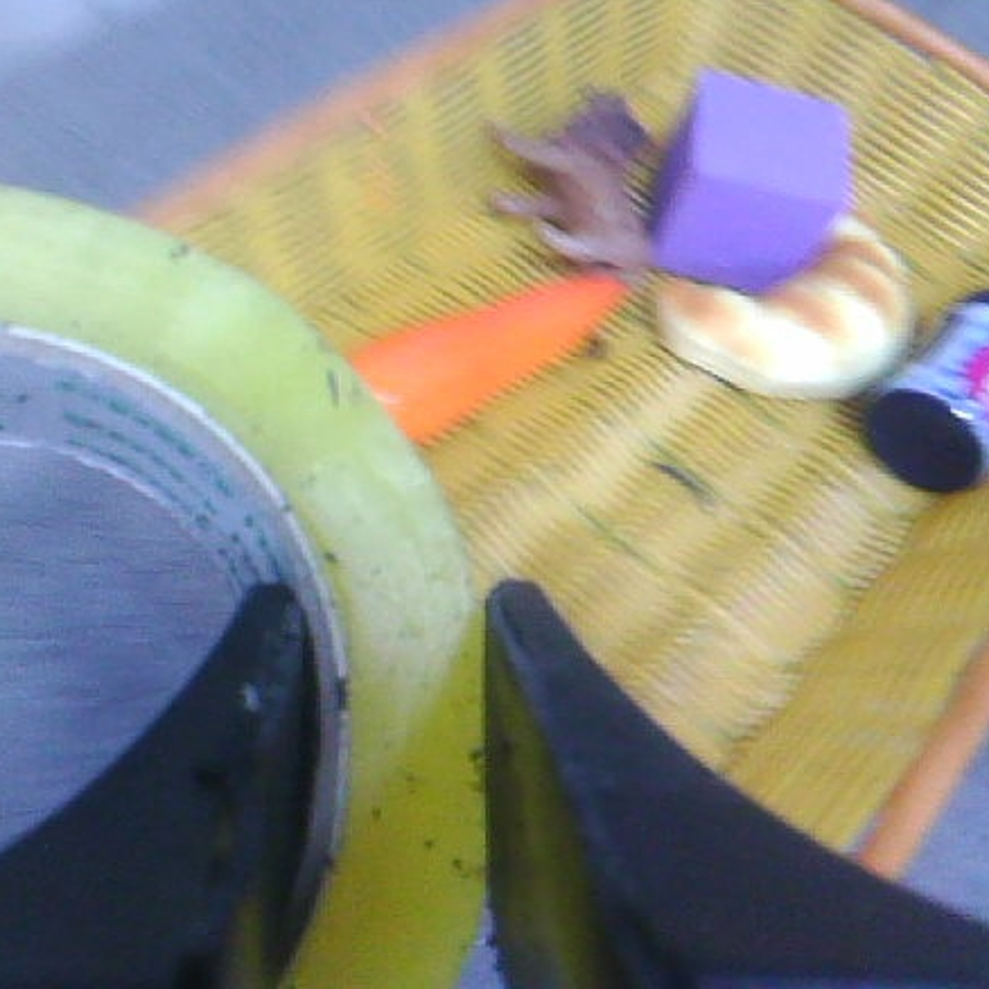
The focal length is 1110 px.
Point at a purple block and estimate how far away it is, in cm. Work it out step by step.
Pixel: (753, 193)
Opposite edges: (665, 165), (845, 210)
Size in the image = √((845 - 665)² + (210 - 165)²) = 186 px
True size ≈ 7.2 cm
Distance = focal length × true size / size in the image = 1110 × 7.2 / 186 = 43.0 cm
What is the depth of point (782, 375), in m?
0.439
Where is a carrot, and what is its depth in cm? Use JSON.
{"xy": [436, 373], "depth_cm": 37.3}
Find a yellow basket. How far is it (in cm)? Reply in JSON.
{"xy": [827, 626], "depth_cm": 39.5}
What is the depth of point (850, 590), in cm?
40.5
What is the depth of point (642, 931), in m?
0.061
